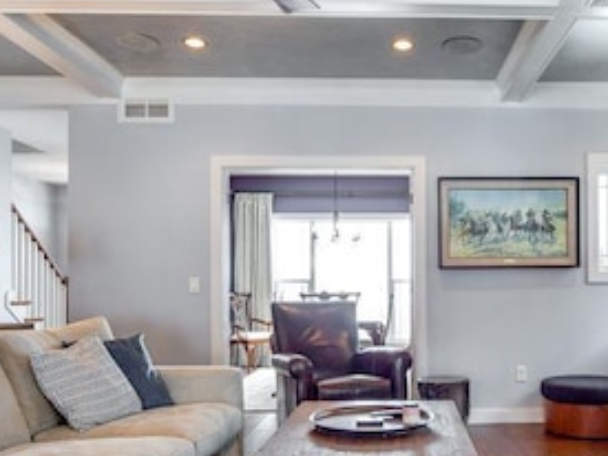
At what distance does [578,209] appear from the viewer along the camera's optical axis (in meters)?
5.17

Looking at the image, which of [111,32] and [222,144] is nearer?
[111,32]

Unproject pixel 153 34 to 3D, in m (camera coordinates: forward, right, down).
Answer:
(4.63, -0.89, -1.18)

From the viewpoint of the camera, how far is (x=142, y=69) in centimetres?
540

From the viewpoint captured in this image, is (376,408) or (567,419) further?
(567,419)

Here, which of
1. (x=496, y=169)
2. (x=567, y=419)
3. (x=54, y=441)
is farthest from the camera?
(x=496, y=169)

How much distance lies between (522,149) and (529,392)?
1895 millimetres

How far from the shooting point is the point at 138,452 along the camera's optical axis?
258cm

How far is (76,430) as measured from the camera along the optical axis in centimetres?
311

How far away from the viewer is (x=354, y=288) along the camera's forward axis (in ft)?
31.4

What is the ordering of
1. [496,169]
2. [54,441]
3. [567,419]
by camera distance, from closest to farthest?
[54,441]
[567,419]
[496,169]

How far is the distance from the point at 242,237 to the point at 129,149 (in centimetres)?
403

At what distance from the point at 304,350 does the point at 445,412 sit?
214 cm

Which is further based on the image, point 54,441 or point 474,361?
point 474,361

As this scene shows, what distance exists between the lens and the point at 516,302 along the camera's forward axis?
5205 mm

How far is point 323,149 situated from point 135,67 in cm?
144

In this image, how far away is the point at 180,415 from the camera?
3282mm

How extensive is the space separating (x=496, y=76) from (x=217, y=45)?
2.00 metres

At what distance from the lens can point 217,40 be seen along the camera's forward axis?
468 cm

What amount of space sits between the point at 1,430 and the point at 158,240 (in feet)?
9.21

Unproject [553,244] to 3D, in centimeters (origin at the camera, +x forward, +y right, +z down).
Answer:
(518, 194, 13)

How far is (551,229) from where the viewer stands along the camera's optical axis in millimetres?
5186

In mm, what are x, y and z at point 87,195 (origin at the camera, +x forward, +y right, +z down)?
(5653, -1593, -219)
